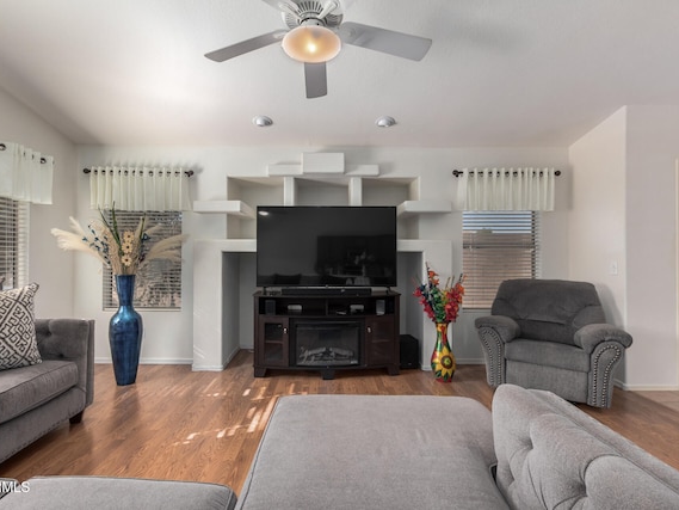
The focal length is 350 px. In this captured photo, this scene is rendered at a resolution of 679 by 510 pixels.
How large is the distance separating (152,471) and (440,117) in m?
3.32

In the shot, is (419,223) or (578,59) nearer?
(578,59)

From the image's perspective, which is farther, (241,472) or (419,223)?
(419,223)

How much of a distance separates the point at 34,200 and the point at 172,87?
1.57 m

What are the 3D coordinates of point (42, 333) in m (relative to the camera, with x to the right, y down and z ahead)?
(-1.91, 0.51, 2.19)

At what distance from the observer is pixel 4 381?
68.0 inches

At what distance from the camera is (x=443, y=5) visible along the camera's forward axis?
1.93 metres

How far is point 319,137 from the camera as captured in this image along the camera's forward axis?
11.8 feet

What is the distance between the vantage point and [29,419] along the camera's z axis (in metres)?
1.83

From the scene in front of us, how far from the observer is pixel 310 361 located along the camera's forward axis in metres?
3.35

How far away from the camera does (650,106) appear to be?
10.1ft

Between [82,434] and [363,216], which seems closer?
[82,434]

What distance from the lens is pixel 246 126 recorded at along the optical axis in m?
3.29

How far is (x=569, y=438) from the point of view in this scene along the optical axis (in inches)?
26.4

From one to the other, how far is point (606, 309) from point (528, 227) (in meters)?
1.11

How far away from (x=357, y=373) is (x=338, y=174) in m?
2.00

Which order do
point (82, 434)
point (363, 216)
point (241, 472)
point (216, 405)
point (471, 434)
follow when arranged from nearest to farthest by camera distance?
point (471, 434) < point (241, 472) < point (82, 434) < point (216, 405) < point (363, 216)

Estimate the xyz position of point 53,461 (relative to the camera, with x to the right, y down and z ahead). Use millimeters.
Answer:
(-1557, 1120, 1854)

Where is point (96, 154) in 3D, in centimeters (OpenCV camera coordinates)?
(-262, -108, 369)

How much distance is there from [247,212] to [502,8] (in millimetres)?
2832

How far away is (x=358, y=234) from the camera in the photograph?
3.53 metres

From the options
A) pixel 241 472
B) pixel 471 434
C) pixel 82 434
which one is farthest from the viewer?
pixel 82 434

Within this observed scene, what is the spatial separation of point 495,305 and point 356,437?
2.65m
